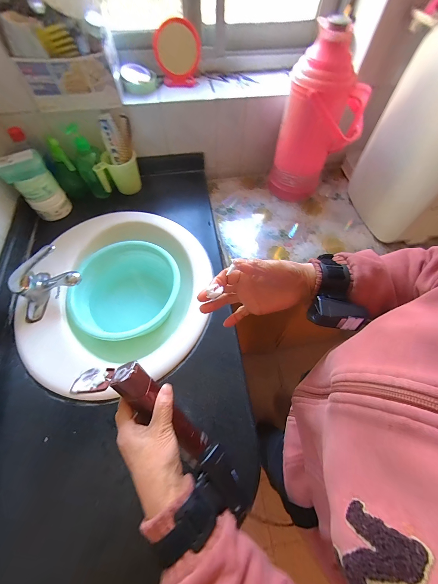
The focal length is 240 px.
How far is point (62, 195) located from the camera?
0.65 metres

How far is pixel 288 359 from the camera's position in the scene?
119.3 cm

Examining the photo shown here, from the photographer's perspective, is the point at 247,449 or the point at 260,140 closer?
the point at 247,449

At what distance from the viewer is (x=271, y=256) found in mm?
655

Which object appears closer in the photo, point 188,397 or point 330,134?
point 188,397

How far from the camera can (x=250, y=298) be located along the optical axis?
33.8 centimetres

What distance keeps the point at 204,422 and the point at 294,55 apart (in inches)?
38.02

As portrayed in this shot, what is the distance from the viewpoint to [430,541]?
113 mm

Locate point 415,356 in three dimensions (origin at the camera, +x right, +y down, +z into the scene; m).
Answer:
(0.131, 0.043, 0.161)

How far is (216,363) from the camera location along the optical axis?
49.9 centimetres

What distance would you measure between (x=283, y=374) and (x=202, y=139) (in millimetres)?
1056

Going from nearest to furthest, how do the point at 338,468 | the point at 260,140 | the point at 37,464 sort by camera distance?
1. the point at 338,468
2. the point at 37,464
3. the point at 260,140

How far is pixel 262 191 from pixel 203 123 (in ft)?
0.85

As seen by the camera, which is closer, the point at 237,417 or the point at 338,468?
the point at 338,468

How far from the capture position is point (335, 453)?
0.18 metres

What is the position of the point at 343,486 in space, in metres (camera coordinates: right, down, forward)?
(0.086, 0.135, 0.167)

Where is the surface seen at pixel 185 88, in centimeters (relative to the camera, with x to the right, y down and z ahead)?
(-9.1, -55.9, 66.0)

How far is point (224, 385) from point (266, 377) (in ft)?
2.57

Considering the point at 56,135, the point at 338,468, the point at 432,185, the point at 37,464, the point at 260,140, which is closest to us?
the point at 338,468

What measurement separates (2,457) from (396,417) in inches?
23.32

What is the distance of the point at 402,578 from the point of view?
0.356ft

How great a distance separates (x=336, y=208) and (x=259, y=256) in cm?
31.1

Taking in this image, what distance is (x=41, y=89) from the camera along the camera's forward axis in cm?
53.8
